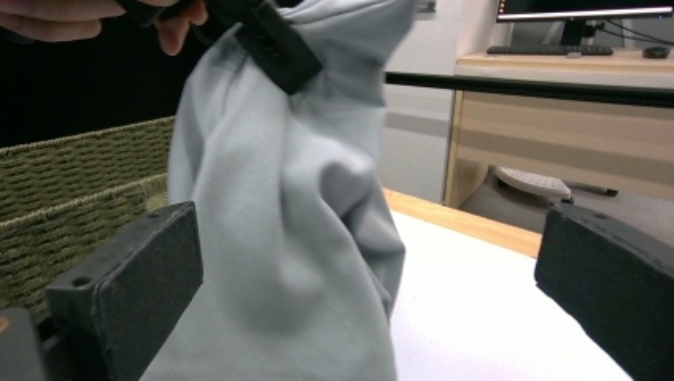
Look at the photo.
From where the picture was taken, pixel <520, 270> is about fifteen inches away.
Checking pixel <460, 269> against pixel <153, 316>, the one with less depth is pixel <153, 316>.
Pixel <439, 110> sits fifty-six inches from the camera.
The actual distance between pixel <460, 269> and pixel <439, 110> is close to forty-six inches.
